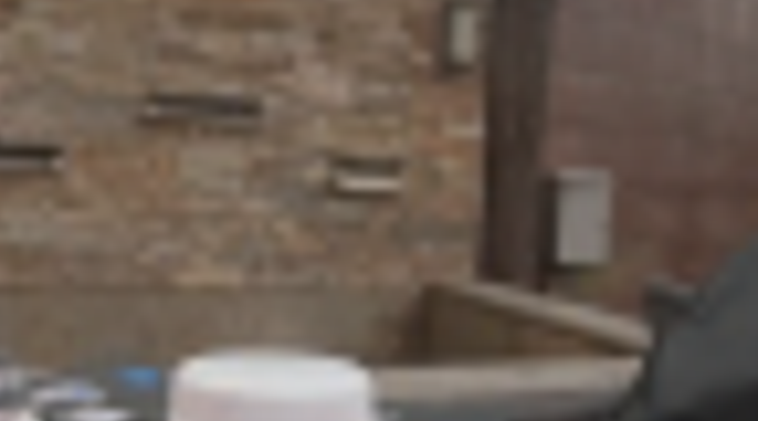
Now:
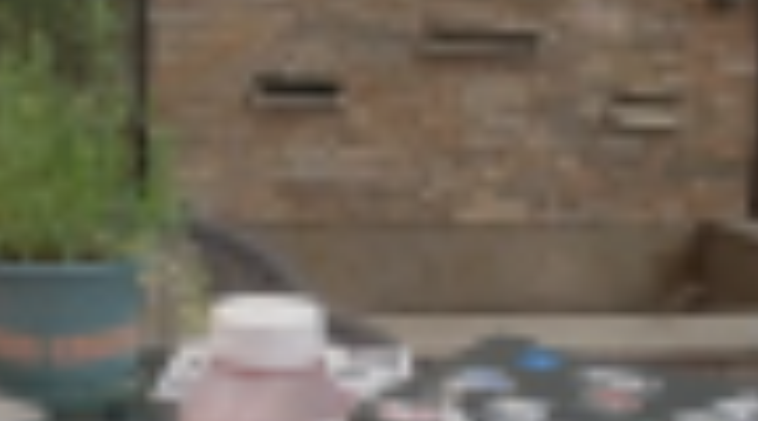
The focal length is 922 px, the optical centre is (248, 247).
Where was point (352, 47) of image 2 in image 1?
[71, 111]
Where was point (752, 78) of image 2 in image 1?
[479, 143]
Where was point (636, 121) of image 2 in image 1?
[359, 185]
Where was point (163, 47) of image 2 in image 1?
out of view
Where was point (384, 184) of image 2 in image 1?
[102, 249]
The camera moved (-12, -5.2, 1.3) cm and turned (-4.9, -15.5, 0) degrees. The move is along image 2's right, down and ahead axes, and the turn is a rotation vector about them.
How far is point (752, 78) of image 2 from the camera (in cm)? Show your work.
Same point in image 1: (479, 143)
Lens distortion: too large to triangulate
Depth ≈ 333.6 cm
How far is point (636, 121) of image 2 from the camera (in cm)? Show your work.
Same point in image 1: (359, 185)
Lens distortion: too large to triangulate
Depth ≈ 337.5 cm
